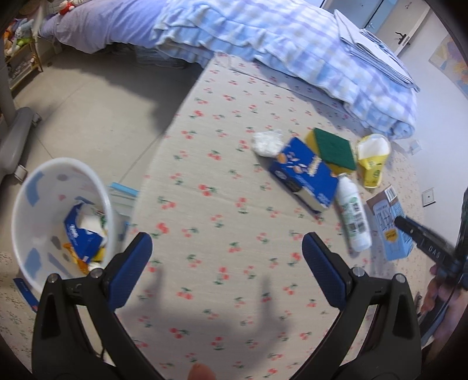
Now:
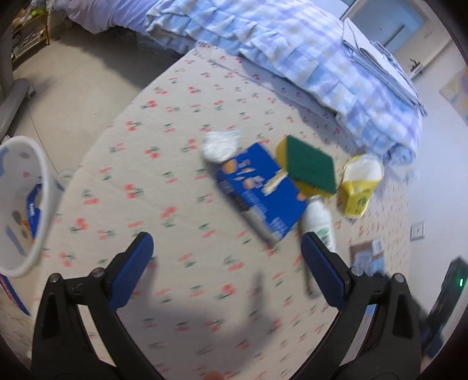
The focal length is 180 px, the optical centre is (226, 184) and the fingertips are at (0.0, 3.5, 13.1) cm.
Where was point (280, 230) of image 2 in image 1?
[324, 203]
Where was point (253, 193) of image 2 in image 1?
[302, 177]
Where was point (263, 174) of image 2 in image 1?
[304, 162]
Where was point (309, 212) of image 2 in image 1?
[339, 187]
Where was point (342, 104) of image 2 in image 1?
[348, 94]
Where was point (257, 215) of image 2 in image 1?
[308, 193]
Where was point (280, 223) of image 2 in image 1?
[323, 197]
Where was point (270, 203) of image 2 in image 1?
[314, 182]
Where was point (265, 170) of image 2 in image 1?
[305, 158]
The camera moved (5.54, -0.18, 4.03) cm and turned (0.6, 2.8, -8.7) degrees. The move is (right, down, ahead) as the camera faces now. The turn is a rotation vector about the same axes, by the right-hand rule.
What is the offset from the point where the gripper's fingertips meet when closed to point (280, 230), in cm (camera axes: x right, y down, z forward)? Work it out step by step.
In image 1: (324, 203)
Lens distortion: too large to triangulate
Depth by eye ≈ 16.0 cm
Right of the camera ≈ 5.0 cm
Down from the camera ≈ 4.4 cm
From the fingertips = (right, down, depth) - fingertips = (5.0, 4.4, 16.0) - (0.0, 3.5, 13.1) = (5.0, 0.9, 2.9) cm
Between the fingers? no
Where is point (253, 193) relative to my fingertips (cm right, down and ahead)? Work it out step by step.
In image 1: (302, 177)
Lens distortion: too large to triangulate
Depth by eye ≈ 16.5 cm
Right of the camera = (x - centre x) * depth / focal length = (253 - 226) * 16.5 / 180 = 2.5 cm
Down from the camera = (y - centre y) * depth / focal length = (193 - 184) * 16.5 / 180 = 0.8 cm
From the fingertips = (right, down, depth) - fingertips = (2.5, 0.8, 16.5) - (0.0, 3.5, 13.1) = (2.5, -2.7, 3.4) cm
Between the fingers? no
